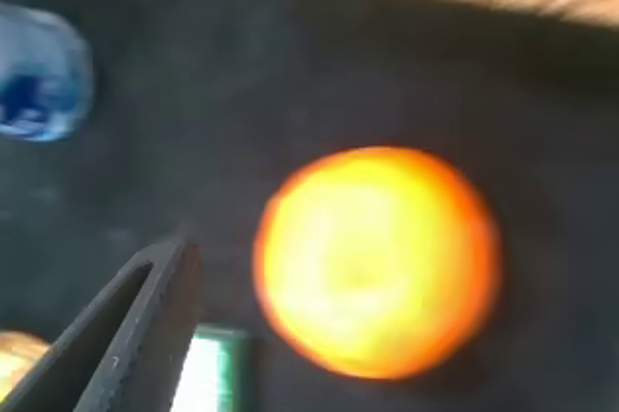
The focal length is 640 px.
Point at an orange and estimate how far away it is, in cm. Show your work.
Location: (375, 243)
Edge pixels: (376, 148), (376, 377)
Span in the image = 377 - 148 = 229 px
Physical span ~ 7.0 cm
Depth = focal length * physical span / span in the image = 640 * 7.0 / 229 = 19.6 cm
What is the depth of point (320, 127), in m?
0.233
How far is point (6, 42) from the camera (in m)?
0.203
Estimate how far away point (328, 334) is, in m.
0.195
